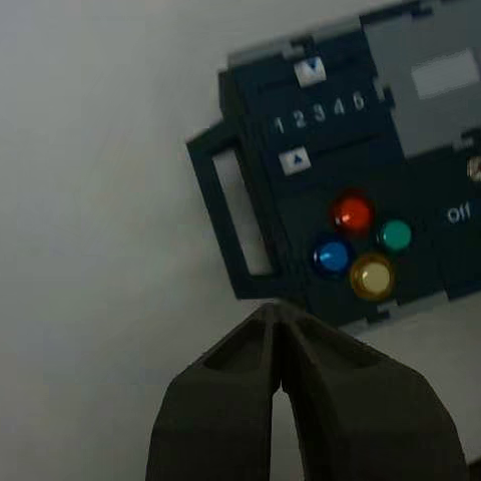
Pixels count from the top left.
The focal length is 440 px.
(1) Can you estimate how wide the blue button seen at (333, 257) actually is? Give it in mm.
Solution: That'd be about 25mm.
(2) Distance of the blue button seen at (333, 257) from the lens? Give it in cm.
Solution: Close to 30.5cm.
